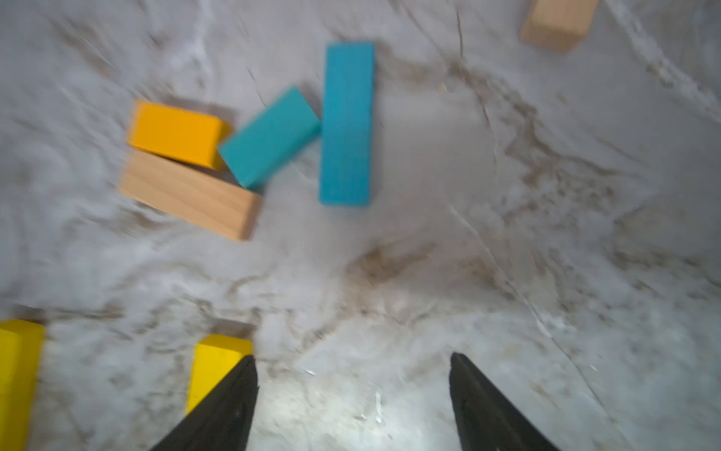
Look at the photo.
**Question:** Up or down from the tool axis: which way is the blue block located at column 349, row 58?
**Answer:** In the gripper's own frame, pointing straight at the blue block located at column 349, row 58 requires the gripper to move up.

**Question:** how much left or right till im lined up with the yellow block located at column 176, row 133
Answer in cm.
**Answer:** 11.3 cm to the left, roughly.

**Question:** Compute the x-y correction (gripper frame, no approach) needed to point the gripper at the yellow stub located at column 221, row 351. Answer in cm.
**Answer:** It's 7.9 cm to the left and 3.9 cm down.

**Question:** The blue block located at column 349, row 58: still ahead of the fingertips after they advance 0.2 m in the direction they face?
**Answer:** Nope.

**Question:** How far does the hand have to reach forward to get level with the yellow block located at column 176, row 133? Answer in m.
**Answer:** About 0.101 m, forward only.

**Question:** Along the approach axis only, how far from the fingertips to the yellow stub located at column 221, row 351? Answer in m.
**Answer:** 0.037 m forward.

